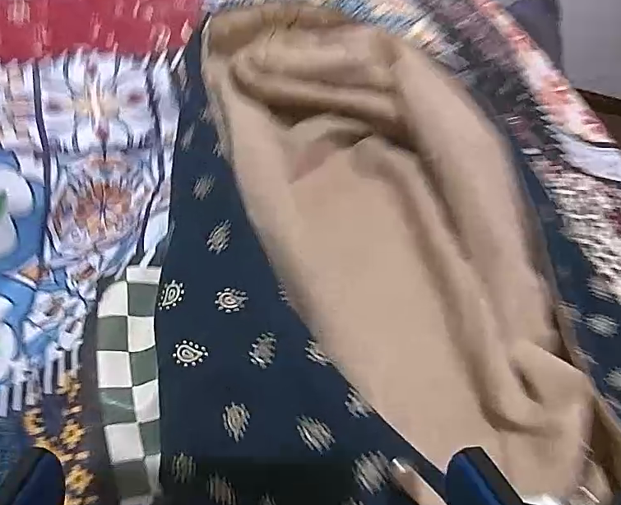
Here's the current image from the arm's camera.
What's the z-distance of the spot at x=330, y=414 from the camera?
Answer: 6.0 inches
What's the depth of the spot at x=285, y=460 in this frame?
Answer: 5.9 inches
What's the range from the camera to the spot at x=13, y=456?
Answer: 7.0 inches
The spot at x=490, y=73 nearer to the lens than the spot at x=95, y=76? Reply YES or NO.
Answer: NO
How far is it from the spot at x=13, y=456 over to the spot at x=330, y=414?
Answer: 5.5 inches
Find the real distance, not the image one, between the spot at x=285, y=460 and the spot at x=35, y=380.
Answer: 4.7 inches
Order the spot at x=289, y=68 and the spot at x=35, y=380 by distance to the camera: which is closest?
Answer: the spot at x=35, y=380
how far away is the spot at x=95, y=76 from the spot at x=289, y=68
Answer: 4.5 inches
